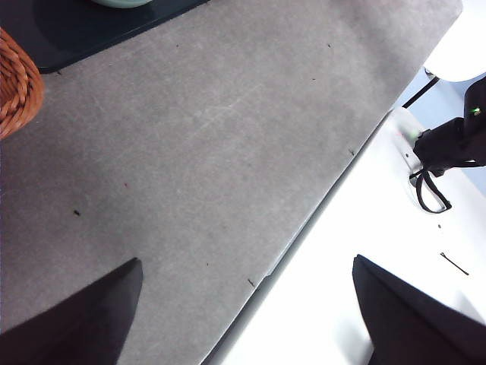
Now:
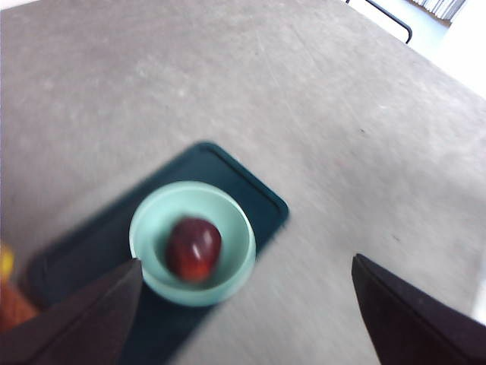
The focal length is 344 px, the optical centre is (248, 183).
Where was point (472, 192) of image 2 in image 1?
[408, 37]
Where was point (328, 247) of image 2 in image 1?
[263, 30]
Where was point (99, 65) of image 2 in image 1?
out of view
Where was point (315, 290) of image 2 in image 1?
[242, 59]
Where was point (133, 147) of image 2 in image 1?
out of view
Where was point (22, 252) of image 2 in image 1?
out of view
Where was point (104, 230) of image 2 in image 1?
out of view
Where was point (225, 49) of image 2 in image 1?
out of view
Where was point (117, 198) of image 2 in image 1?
out of view
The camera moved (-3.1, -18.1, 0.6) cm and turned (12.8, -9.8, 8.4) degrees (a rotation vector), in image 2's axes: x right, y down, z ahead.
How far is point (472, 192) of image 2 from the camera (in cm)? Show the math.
In image 1: (408, 37)
Lens distortion: small
Without the rotation = (408, 37) rotated by (-12.8, 9.8, -8.4) degrees = (451, 86)
Shift in y = 86 - 192 = -106 px
Pixels from centre = 86 - 183 = -97 px
Depth = (focal length * move down - pixels from centre * move ahead) / shift = (344 * (-18.1) - (-97) * 0.6) / (-106) = (-6226.4 - (-58.2)) / (-106) = -6168.2 / (-106) = 58.2 cm
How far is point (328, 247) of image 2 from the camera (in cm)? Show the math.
In image 1: (263, 30)
Lens distortion: small
Without the rotation = (263, 30) rotated by (-12.8, 9.8, -8.4) degrees = (304, 109)
Shift in y = 109 - 247 = -138 px
Pixels from centre = 109 - 183 = -74 px
Depth = (focal length * move down - pixels from centre * move ahead) / shift = (344 * (-18.1) - (-74) * 0.6) / (-138) = (-6226.4 - (-44.4)) / (-138) = -6182 / (-138) = 44.8 cm
